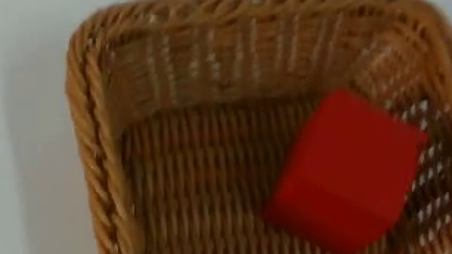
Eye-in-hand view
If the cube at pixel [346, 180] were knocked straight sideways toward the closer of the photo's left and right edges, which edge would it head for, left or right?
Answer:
Right.
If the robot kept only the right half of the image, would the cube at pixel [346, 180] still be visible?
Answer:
Yes.
